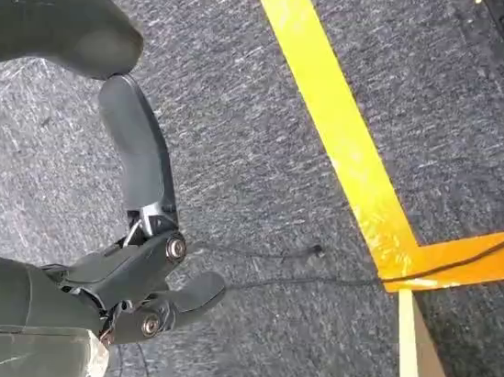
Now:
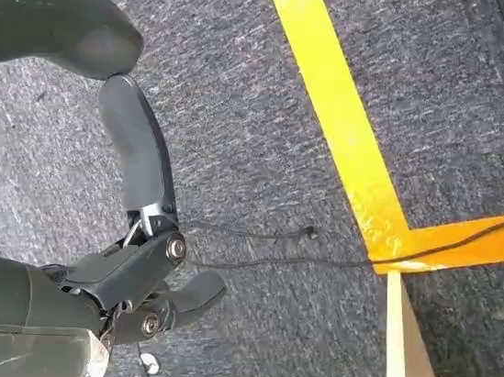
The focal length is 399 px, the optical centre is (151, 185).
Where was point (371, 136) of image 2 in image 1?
[374, 152]
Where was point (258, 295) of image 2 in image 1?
[267, 317]
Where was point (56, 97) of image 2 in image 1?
[61, 122]
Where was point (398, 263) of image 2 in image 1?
[409, 281]
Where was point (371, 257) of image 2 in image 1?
[381, 275]
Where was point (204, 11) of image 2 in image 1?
[202, 35]
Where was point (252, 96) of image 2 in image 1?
[253, 116]
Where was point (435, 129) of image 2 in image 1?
[439, 144]
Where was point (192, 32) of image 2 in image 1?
[191, 55]
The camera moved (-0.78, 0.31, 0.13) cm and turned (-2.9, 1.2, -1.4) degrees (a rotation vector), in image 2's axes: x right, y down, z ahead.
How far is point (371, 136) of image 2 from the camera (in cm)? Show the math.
In image 1: (374, 152)
Lens distortion: small
Without the rotation = (374, 152) rotated by (2.9, -1.2, 1.4) degrees = (365, 137)
Disparity in x = 365 − 371 = -6 px, too small to triangulate
Depth by eye ≈ 57.7 cm
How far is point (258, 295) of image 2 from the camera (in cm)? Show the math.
In image 1: (267, 317)
Lens distortion: small
Without the rotation = (267, 317) rotated by (2.9, -1.2, 1.4) degrees = (253, 297)
Disparity in x = 253 − 258 = -5 px, too small to triangulate
Depth by eye ≈ 73.2 cm
